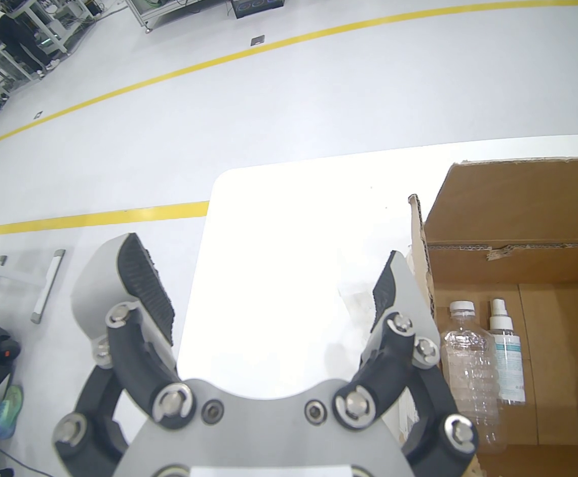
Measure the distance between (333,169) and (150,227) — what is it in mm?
1244

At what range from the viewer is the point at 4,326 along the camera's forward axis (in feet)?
4.216

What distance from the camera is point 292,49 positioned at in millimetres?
1794

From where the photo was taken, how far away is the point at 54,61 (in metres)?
2.885

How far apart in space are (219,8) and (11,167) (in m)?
2.717

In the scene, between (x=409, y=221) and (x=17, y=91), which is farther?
(x=17, y=91)

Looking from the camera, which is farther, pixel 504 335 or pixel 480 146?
pixel 480 146

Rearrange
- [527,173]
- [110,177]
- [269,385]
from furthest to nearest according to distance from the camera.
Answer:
[110,177], [269,385], [527,173]

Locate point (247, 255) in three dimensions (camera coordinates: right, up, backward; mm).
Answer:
(-84, -36, -495)

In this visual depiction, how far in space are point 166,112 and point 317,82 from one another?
1164 mm

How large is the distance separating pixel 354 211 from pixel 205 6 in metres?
3.373

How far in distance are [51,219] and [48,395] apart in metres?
1.242

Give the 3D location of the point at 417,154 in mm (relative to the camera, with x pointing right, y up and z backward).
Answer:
(261, 171, -511)

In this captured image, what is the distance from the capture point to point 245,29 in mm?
2074

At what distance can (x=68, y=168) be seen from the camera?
180.7cm

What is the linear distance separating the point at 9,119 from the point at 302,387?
4673 millimetres

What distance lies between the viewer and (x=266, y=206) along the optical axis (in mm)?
533

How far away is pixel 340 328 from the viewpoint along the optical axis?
40.9cm

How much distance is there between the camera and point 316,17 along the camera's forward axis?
6.296 ft

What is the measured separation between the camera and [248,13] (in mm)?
2168

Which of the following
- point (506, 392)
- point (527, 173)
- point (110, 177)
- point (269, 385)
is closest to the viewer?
point (527, 173)

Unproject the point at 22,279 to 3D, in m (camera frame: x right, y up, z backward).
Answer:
(-1.584, -0.245, -1.218)
